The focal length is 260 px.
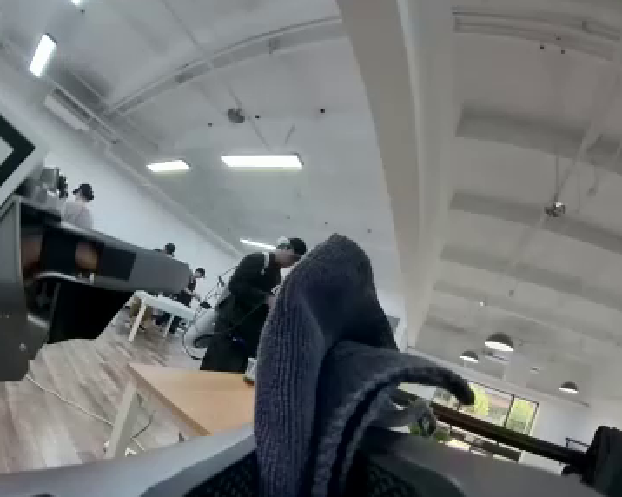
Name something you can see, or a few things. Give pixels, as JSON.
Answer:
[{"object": "dark blue cloth", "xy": [325, 355]}]

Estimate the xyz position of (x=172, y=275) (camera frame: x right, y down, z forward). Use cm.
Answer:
(-10.5, 1.8, 18.5)

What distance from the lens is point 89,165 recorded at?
4187 millimetres

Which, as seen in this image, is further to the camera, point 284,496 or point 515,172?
point 515,172

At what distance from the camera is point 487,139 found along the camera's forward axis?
7.942ft

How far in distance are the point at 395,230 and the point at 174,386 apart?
6.270 feet

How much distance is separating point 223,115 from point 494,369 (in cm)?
786.4

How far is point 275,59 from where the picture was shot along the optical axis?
2741mm

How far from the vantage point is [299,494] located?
0.198ft

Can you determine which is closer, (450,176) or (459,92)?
(459,92)

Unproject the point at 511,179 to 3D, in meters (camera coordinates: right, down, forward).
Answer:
(2.449, -0.917, 2.839)

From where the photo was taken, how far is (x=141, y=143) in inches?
186.14

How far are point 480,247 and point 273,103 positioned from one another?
3924 millimetres

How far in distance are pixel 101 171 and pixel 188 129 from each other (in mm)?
2068

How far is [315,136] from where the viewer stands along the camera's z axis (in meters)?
3.734

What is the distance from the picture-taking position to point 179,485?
0.045 m

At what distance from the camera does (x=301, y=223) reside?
611.0 cm
